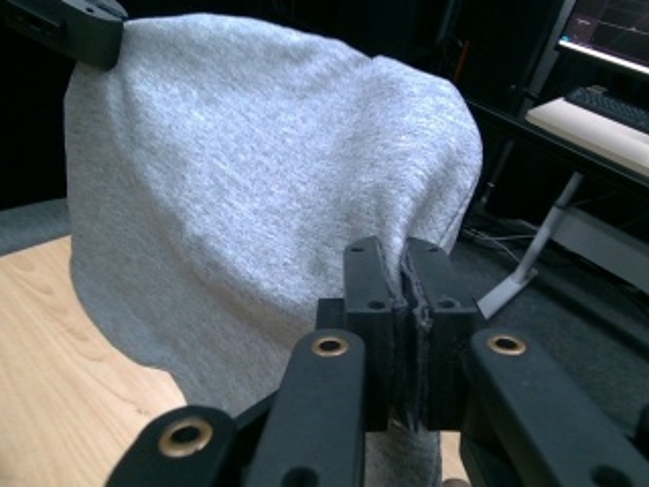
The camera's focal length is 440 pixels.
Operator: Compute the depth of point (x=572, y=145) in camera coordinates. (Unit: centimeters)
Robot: About 91.8 centimeters.
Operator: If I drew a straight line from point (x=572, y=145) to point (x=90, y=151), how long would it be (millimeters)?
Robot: Around 977 millimeters.
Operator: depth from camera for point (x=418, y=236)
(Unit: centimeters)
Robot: It's 12.4 centimeters away.
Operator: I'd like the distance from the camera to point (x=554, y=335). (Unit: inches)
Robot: 59.6 inches from the camera.
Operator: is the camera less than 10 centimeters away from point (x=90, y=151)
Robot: no
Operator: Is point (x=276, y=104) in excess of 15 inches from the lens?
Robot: no
